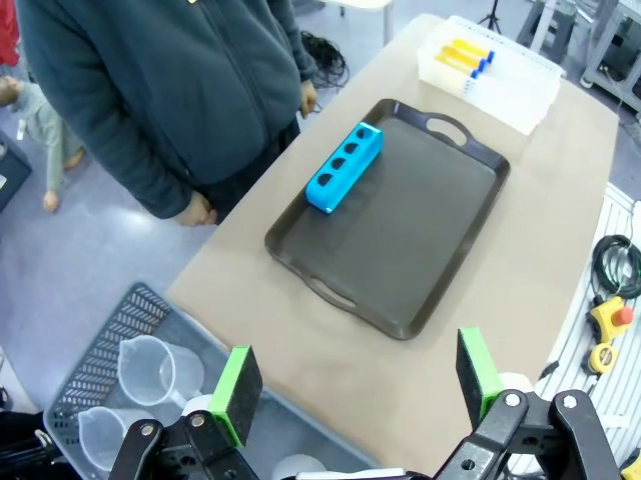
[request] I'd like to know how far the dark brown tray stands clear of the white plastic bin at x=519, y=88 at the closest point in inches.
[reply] 2.1in
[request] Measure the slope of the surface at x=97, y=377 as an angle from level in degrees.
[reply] 88 deg
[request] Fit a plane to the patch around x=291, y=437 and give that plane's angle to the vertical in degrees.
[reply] 89 deg
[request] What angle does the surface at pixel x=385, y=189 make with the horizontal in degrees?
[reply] 1 deg
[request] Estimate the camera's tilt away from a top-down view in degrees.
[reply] 23 deg
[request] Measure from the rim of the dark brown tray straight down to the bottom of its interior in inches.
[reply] 0.9in
